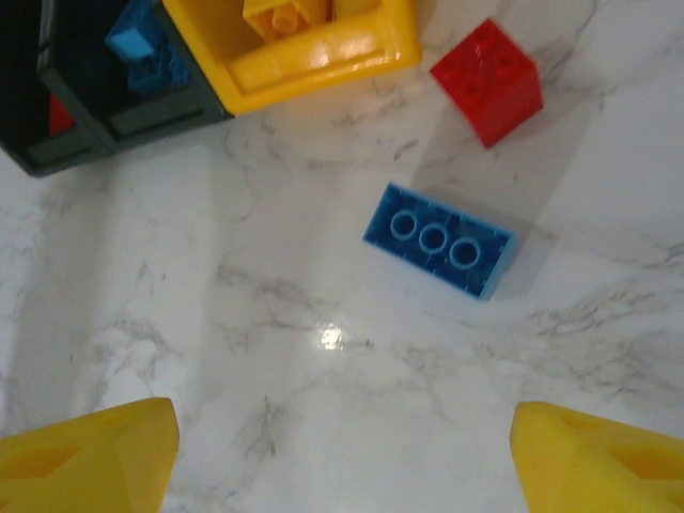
1. If this photo were flipped upside down, would the red brick near x=487, y=80 appear above the blue brick near x=438, y=238?
No.
2. With a gradient filter shading the lower part of the frame, which of the red brick near x=487, y=80 or the blue brick near x=438, y=238 receives heavier shading?
The blue brick.
